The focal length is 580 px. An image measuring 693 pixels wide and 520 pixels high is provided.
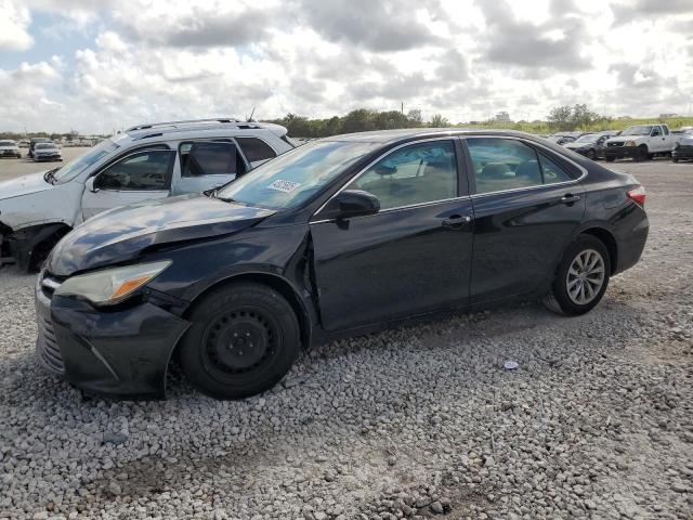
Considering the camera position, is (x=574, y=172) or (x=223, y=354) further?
(x=574, y=172)

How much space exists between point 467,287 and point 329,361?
1.15 metres

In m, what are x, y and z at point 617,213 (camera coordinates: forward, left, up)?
(4.98, -2.33, 0.40)

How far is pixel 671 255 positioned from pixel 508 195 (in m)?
3.84

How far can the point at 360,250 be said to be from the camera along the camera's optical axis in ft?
12.5

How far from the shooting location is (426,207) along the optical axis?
4.11m

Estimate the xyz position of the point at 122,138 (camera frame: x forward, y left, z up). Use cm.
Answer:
(734, 283, 154)

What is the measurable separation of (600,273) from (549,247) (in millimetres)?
690

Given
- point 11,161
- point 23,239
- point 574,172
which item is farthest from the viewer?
point 11,161

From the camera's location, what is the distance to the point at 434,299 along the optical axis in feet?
13.7

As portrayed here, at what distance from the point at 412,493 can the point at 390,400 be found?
2.95 feet

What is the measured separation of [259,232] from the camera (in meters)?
3.56

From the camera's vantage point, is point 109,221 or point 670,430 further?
point 109,221

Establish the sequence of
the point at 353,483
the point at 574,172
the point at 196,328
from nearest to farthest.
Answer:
1. the point at 353,483
2. the point at 196,328
3. the point at 574,172

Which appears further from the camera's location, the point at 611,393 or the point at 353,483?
the point at 611,393

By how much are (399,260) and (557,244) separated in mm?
1521

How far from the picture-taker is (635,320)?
4926 millimetres

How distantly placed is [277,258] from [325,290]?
40 cm

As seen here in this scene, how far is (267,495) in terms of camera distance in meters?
2.71

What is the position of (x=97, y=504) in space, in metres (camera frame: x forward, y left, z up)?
(2.66, 1.14, -1.12)

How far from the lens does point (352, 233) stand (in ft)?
12.5

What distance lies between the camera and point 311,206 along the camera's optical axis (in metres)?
3.76

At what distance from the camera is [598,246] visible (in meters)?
4.91
